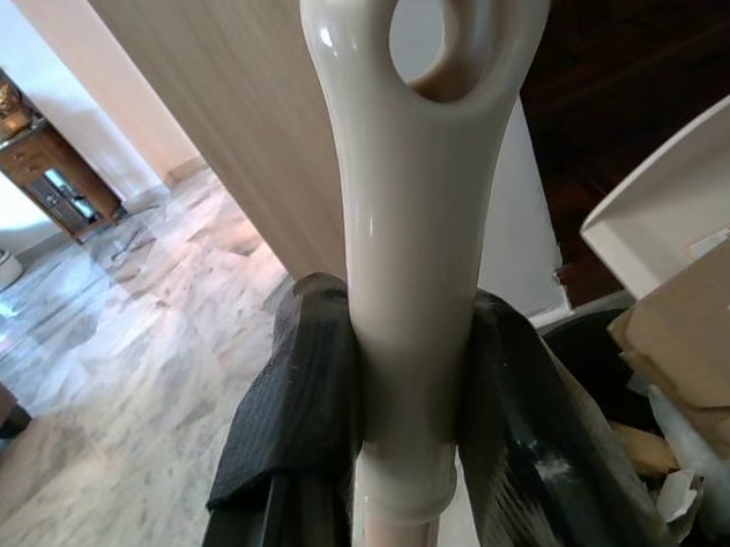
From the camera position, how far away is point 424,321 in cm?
7.0

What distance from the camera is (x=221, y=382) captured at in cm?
126.3

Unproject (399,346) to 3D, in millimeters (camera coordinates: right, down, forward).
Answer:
(5, 11, 73)

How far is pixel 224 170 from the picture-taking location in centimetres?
108.5

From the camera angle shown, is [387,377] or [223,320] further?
[223,320]

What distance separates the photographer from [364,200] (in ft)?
0.214

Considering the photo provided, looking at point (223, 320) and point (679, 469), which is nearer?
point (679, 469)

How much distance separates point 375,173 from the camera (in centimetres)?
6.2

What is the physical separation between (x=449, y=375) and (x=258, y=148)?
1.057 metres

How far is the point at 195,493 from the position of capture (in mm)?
1016

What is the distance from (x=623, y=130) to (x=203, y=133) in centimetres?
86.0

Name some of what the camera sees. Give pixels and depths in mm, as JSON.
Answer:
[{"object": "broom handle", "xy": [417, 216], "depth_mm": 63}]

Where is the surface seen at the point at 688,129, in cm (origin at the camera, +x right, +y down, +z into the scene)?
(29.2, -13.0, 41.7)

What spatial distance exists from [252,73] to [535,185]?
0.620m

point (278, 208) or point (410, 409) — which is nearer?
point (410, 409)

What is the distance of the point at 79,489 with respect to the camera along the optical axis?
3.889 feet

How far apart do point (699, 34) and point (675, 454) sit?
2.336 ft

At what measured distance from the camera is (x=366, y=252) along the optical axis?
6.9 centimetres
